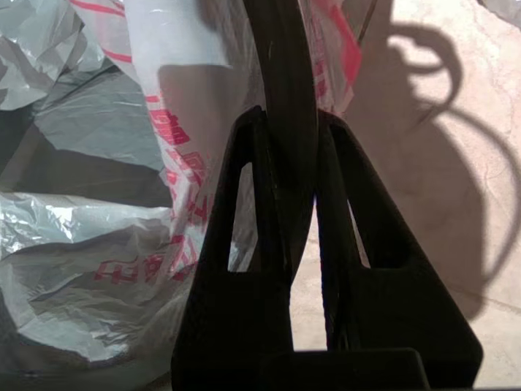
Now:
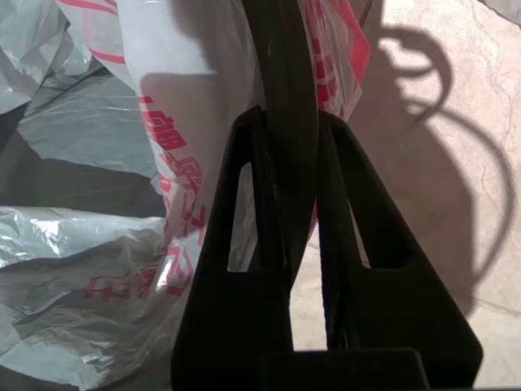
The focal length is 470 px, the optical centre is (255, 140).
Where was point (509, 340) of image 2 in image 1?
[514, 337]
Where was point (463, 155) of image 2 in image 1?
[469, 153]
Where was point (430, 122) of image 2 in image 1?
[439, 120]
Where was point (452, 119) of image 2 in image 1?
[460, 117]
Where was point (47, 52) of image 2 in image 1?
[62, 50]
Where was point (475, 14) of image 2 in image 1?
[476, 17]
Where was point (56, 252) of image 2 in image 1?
[69, 237]
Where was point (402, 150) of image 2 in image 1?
[406, 149]
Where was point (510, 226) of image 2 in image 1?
[513, 225]
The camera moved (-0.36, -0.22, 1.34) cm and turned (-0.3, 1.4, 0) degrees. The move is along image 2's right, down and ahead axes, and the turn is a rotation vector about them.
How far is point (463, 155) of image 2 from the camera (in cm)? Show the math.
In image 1: (469, 153)
Lens distortion: small
With the camera's turn undone = (469, 153) rotated by (0.3, -1.4, 0) degrees = (455, 150)
Disparity in x = 455 - 463 = -8 px, too small to triangulate
Depth by eye: about 39.7 cm
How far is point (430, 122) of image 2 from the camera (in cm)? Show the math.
In image 1: (439, 120)
Lens distortion: small
With the camera's turn undone = (439, 120) rotated by (0.3, -1.4, 0) degrees = (426, 118)
Disparity in x = 426 - 430 = -4 px, too small to triangulate
Depth by eye: about 39.1 cm
